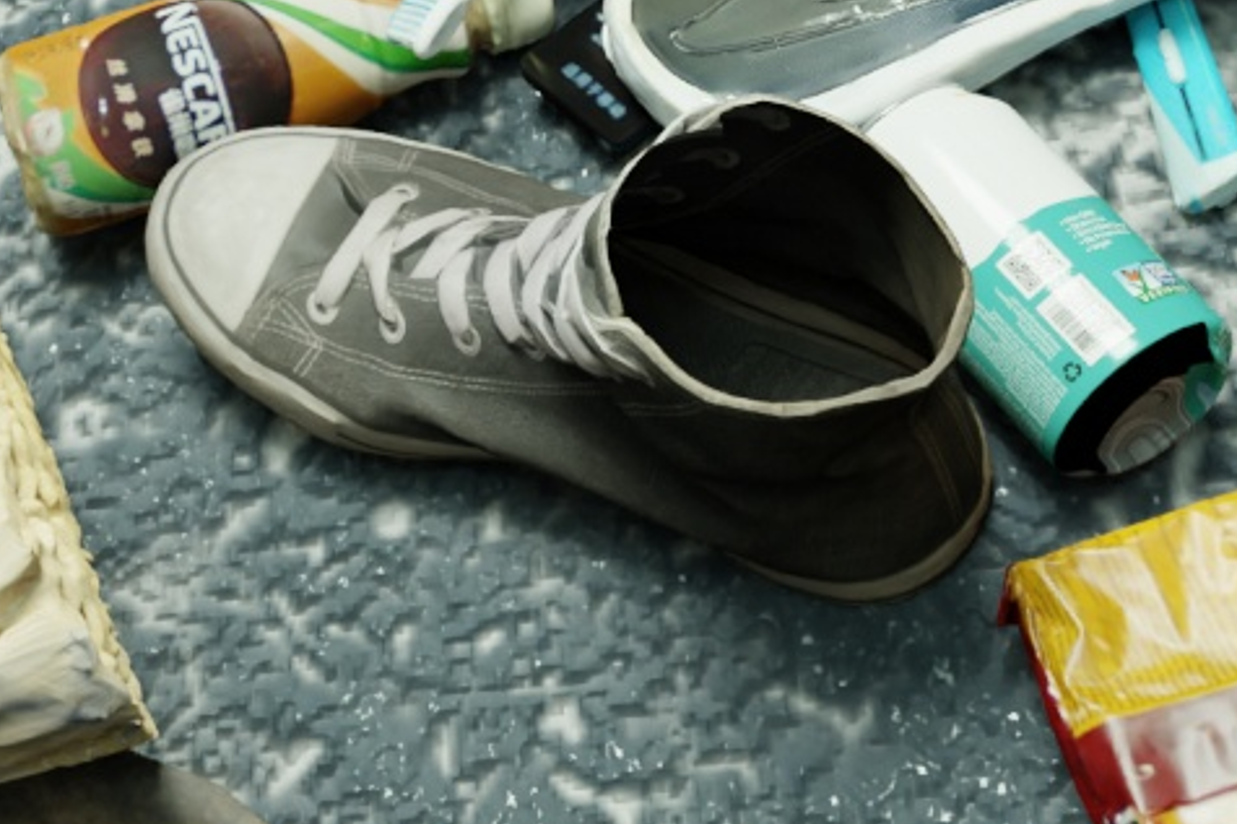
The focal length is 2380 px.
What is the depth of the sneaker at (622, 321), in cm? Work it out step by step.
Edges: (152, 203), (991, 465)
Real size across the view ≈ 22.2 cm
Size in pixels = √((991 − 152)² + (465 − 203)²) = 879 px
Distance = focal length × real size / size in pixels = 2380 × 22.2 / 879 = 60.1 cm
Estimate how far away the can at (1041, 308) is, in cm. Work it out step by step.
Edges: (872, 124), (1182, 437)
Real size across the view ≈ 11.3 cm
Size in pixels = √((1182 − 872)² + (437 − 124)²) = 441 px
Distance = focal length × real size / size in pixels = 2380 × 11.3 / 441 = 61.0 cm
